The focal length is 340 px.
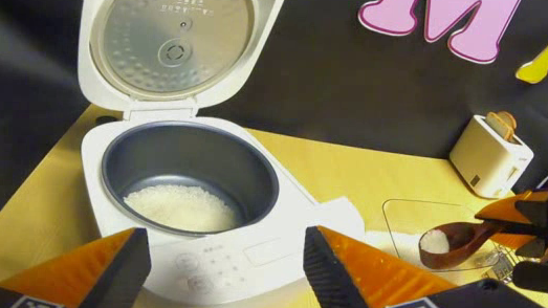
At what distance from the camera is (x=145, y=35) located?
0.331 m

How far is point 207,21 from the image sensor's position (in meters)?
0.359

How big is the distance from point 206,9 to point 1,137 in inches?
23.32

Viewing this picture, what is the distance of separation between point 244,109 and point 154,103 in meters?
0.291

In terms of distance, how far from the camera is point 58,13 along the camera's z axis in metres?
0.443

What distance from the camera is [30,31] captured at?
0.466 meters

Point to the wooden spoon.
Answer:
(451, 241)

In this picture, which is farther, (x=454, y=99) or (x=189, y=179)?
(x=454, y=99)

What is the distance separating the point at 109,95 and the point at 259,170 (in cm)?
21.6

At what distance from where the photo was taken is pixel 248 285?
0.223 m

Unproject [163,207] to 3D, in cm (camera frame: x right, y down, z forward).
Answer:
(-14.4, 8.7, 43.1)

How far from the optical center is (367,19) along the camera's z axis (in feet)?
1.688

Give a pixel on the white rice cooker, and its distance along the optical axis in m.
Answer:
(215, 261), 0.230 m

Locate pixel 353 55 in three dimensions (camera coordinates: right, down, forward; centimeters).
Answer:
(15.1, -19.9, 58.0)

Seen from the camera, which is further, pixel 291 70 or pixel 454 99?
pixel 454 99

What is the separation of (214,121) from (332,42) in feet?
0.876

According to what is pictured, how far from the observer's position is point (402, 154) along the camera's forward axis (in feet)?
2.839

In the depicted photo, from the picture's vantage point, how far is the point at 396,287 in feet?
0.336

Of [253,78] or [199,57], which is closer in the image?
[199,57]
